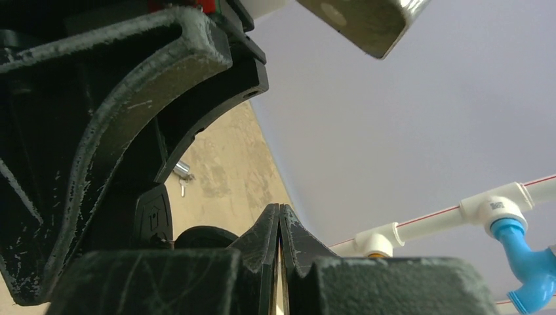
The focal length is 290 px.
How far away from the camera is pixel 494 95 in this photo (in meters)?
0.598

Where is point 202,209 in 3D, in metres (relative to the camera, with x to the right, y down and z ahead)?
(-0.157, 0.094, 0.556)

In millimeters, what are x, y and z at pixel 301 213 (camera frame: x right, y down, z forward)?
(53, 154, 841)

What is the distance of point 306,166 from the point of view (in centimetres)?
82.5

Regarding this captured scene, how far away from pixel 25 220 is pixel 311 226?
778mm

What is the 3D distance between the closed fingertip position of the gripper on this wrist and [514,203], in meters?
0.304

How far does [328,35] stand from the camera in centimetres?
76.0

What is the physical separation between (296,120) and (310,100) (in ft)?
0.231

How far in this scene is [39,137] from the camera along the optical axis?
0.085m

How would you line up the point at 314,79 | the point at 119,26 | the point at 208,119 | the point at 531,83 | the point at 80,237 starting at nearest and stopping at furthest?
1. the point at 119,26
2. the point at 80,237
3. the point at 208,119
4. the point at 531,83
5. the point at 314,79

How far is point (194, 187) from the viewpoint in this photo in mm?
563

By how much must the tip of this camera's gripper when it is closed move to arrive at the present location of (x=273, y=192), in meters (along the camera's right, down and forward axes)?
(-0.024, 0.058, 0.622)

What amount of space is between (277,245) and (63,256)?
72 millimetres

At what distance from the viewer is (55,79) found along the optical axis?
0.253ft

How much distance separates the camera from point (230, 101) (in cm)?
11.7

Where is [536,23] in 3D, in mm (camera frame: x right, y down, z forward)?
(501, -273, 558)

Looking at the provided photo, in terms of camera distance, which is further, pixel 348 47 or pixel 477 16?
pixel 348 47

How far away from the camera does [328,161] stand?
789 mm

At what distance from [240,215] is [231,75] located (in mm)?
550

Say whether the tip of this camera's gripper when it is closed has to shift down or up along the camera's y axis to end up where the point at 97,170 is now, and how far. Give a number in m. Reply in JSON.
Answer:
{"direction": "up", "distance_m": 0.023}

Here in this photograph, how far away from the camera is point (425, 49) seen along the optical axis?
0.653 m

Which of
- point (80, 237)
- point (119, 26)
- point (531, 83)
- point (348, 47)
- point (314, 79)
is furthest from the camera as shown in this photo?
point (314, 79)

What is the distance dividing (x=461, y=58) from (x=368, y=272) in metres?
0.741

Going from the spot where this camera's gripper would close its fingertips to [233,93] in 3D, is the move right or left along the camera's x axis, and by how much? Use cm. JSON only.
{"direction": "left", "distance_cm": 1.8}

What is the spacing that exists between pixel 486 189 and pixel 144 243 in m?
0.714

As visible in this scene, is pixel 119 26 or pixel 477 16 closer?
pixel 119 26

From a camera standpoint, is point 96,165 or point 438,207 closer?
point 96,165
